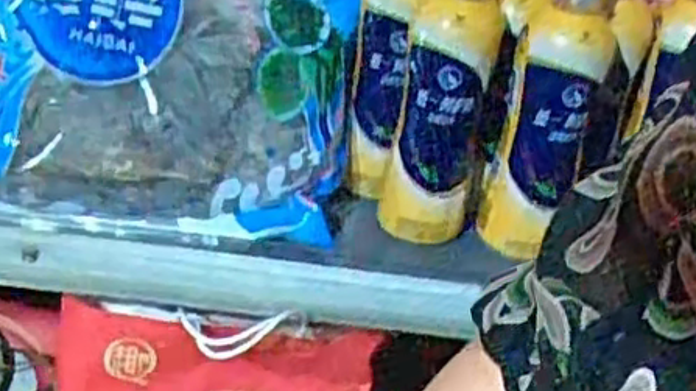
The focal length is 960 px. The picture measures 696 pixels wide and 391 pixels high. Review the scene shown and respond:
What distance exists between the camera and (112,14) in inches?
23.83

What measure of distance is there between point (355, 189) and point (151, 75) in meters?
0.178

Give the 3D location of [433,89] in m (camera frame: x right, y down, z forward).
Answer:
(0.055, -0.068, 0.615)

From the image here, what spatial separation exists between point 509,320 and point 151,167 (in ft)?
1.081

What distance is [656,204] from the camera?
274 mm

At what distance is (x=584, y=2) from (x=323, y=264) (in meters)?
0.236

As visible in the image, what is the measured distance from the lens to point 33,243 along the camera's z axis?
624mm

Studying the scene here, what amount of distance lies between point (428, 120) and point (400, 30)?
2.59 inches

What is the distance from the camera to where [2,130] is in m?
0.605

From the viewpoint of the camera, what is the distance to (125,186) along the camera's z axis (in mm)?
623

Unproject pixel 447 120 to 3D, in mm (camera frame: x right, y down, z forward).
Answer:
(65, -49, 632)

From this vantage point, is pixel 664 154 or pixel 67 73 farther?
pixel 67 73

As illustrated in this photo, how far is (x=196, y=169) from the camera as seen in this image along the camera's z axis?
24.83 inches

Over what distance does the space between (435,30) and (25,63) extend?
0.853 ft

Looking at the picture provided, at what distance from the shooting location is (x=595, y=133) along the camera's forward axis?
0.651 metres

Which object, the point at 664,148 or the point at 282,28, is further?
the point at 282,28

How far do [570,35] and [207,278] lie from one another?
281 millimetres

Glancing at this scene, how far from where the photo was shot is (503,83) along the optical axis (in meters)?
0.628

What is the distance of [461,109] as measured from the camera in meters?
0.630
